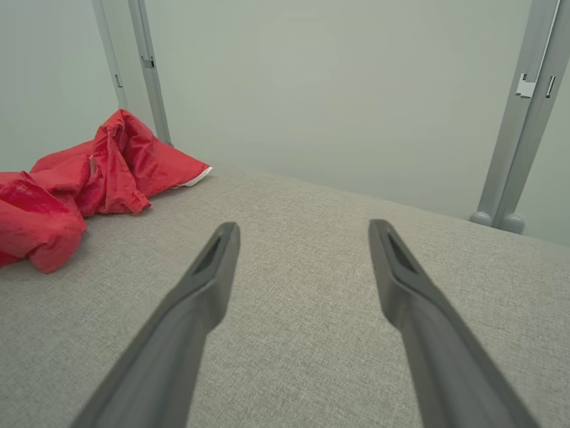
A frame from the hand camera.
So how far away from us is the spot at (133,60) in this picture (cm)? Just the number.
95.2

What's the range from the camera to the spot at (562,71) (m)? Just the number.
0.472

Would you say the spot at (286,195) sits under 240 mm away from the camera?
No.

